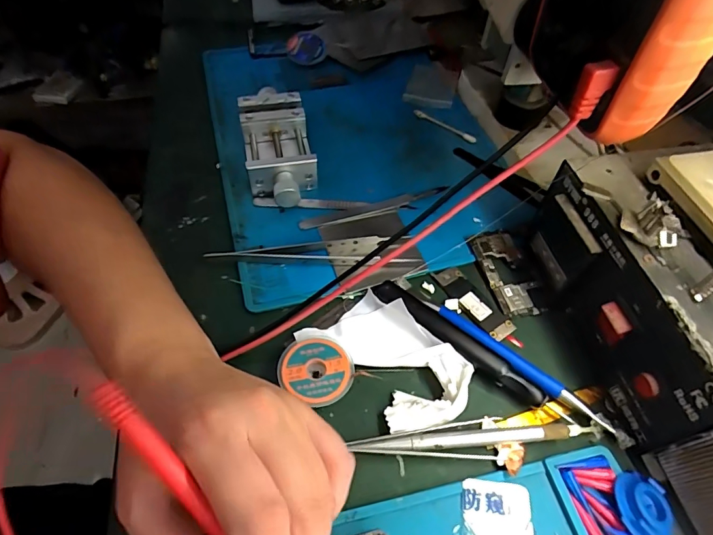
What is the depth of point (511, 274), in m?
0.312
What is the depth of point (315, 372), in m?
0.257
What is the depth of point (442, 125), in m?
0.412
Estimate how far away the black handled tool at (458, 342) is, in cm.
27.6
